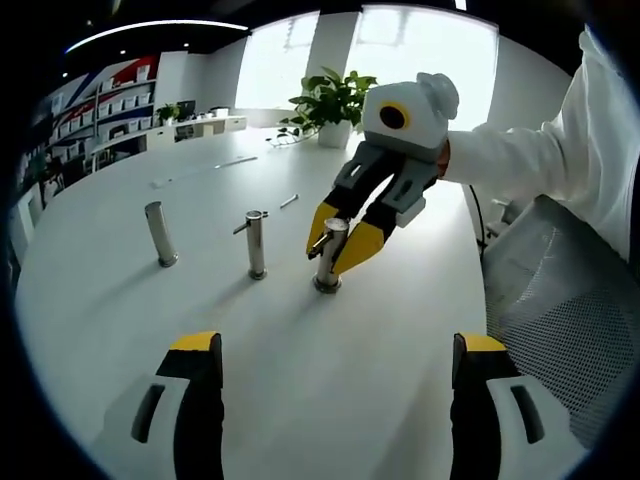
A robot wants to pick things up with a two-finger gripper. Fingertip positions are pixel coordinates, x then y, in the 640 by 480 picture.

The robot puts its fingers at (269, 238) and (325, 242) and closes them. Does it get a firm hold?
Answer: No

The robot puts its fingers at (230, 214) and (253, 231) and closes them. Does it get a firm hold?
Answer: No

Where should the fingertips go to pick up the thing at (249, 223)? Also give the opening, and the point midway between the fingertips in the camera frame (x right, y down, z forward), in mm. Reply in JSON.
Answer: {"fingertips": [[239, 234], [269, 259]], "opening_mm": 46, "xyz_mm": [-68, 2, 172]}

